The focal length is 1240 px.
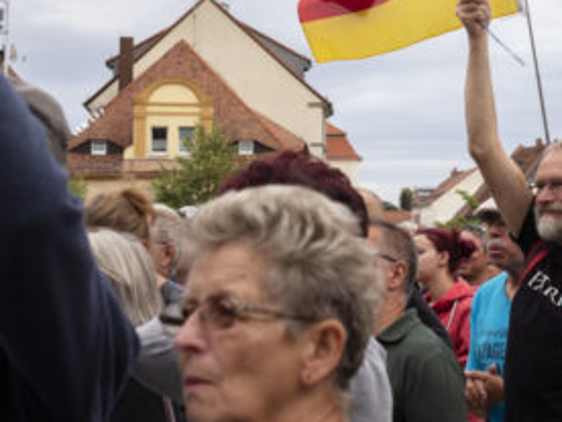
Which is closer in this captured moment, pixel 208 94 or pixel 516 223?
pixel 516 223

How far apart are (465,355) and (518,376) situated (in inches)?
147

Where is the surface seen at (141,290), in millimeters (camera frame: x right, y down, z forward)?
(-393, 224, 3487)

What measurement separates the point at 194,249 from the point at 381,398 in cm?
83

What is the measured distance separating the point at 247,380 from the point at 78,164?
56735 mm

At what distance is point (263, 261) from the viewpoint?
2192mm

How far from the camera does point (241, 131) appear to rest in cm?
5812

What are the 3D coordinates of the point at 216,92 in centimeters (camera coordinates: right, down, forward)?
(-308, -569, 5955)

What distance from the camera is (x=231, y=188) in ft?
10.5

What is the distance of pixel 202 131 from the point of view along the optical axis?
162 feet

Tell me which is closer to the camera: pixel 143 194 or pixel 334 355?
pixel 334 355

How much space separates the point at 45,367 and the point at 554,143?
350 cm

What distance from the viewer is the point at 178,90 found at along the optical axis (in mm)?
58930

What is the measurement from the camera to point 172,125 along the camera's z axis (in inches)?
2304

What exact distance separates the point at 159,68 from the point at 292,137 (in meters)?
7.90

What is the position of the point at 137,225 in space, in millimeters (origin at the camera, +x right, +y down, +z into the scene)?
(-511, 51, 4403)

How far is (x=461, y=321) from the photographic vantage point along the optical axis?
26.8 ft

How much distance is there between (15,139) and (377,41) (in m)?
4.71

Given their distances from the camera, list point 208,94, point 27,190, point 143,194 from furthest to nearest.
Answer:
1. point 208,94
2. point 143,194
3. point 27,190

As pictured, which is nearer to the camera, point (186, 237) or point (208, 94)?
point (186, 237)

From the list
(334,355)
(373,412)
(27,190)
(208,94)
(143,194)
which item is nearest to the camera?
(27,190)

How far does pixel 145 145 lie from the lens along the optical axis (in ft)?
192

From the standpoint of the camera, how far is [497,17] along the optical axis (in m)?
5.96
